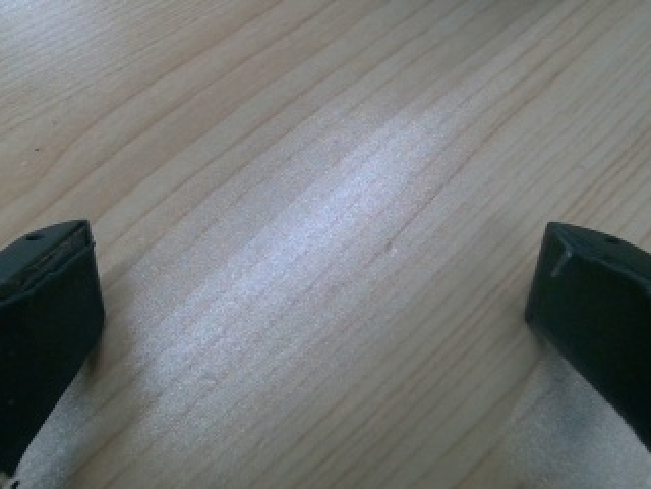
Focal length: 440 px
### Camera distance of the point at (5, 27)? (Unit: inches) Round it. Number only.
5

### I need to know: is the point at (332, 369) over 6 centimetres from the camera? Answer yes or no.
Yes.

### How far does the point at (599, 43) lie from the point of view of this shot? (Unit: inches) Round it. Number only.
5

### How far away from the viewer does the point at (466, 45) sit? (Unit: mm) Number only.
134

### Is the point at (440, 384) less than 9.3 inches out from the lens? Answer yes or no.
Yes.

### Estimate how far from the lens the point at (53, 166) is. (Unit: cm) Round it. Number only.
11

